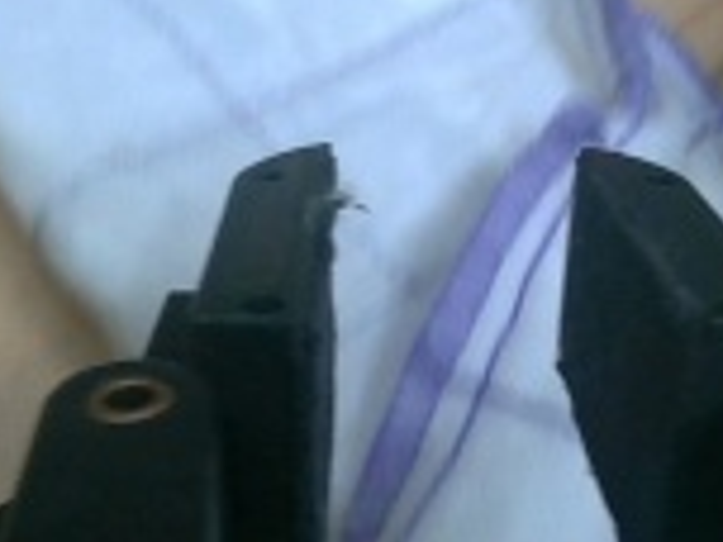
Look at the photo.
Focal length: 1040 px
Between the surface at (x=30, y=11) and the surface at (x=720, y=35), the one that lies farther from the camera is the surface at (x=720, y=35).
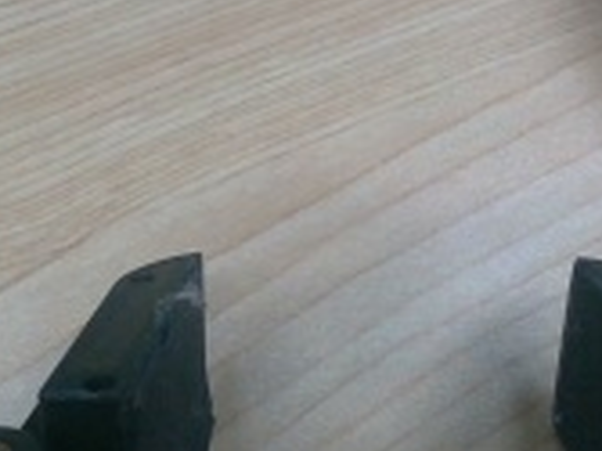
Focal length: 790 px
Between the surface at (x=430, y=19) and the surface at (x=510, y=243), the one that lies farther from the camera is the surface at (x=430, y=19).
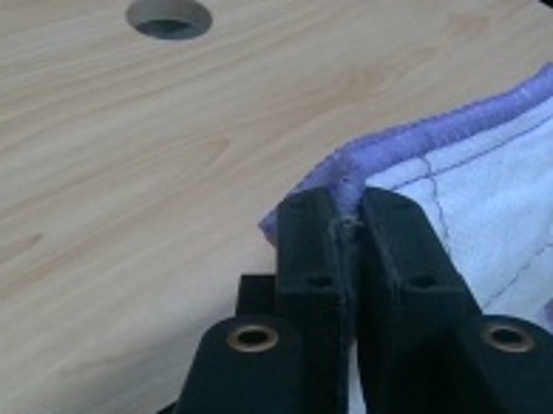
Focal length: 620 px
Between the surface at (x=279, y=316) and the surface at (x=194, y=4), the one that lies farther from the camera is the surface at (x=194, y=4).
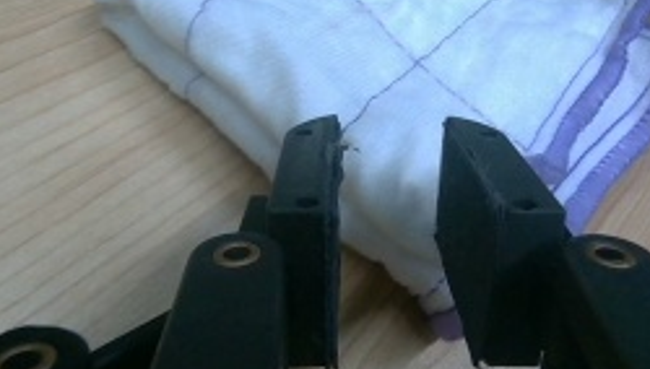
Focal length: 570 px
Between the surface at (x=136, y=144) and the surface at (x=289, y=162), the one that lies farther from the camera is the surface at (x=136, y=144).
